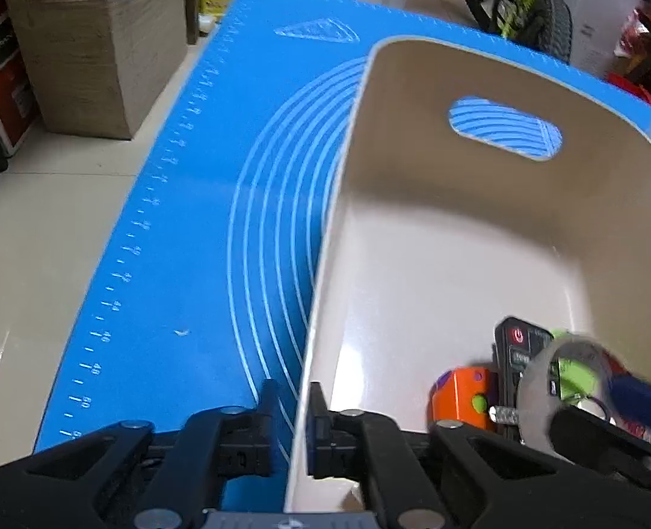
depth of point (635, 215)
24.6 centimetres
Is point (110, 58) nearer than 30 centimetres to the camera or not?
no
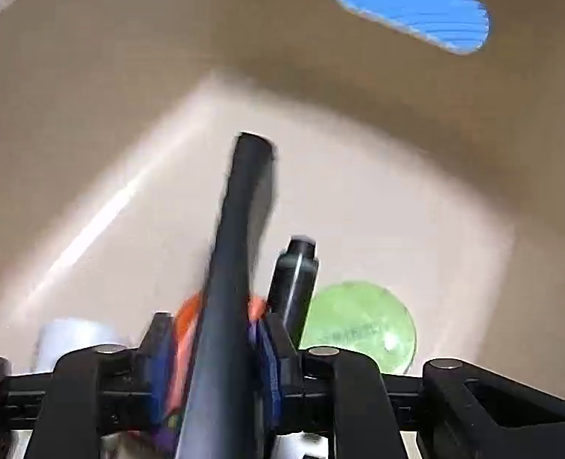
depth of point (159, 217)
26.4 centimetres
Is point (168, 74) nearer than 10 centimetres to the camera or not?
no
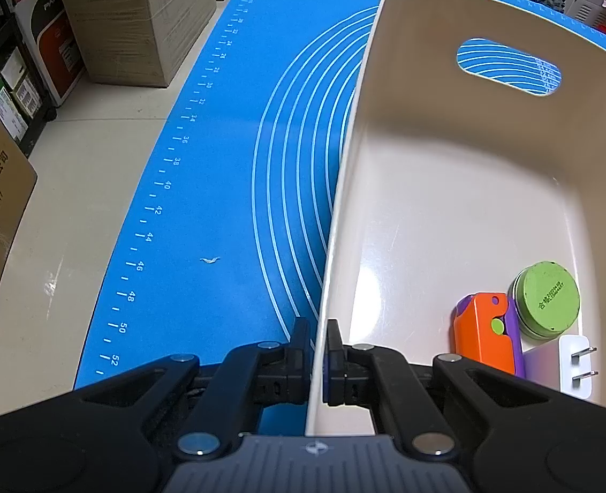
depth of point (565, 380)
16.2 centimetres
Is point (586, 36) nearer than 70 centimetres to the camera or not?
yes
